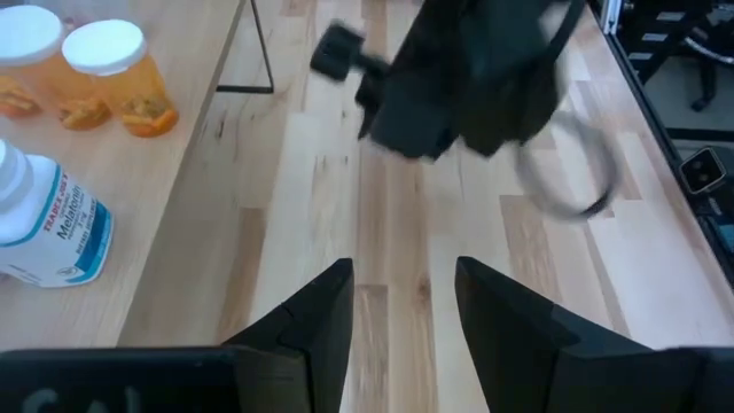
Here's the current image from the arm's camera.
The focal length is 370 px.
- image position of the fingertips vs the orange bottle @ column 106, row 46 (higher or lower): lower
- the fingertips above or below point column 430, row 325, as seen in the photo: above
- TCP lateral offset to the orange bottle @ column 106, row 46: 17 centimeters left
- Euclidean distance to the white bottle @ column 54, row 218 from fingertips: 18 centimeters
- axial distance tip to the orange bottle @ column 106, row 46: 15 centimeters
